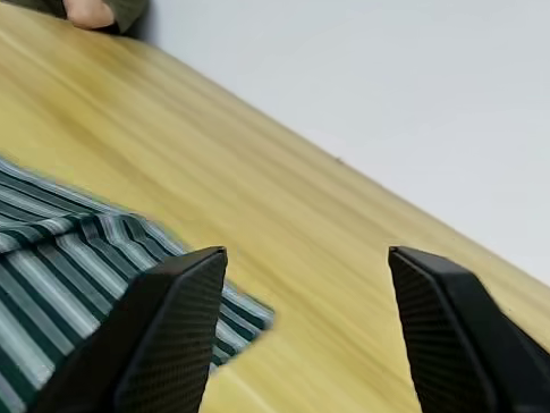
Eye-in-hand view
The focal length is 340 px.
Q: Check whether the distance from the camera to the spot at pixel (265, 134) is below 100 cm.
A: Yes
Q: So how far away from us is the spot at pixel (129, 301) in this picture, in cm?
A: In this image, the depth of the spot at pixel (129, 301) is roughly 7.1 cm.
Q: the depth at the spot at pixel (186, 280), in cm?
A: Measured from the camera, the spot at pixel (186, 280) is 7.8 cm away.
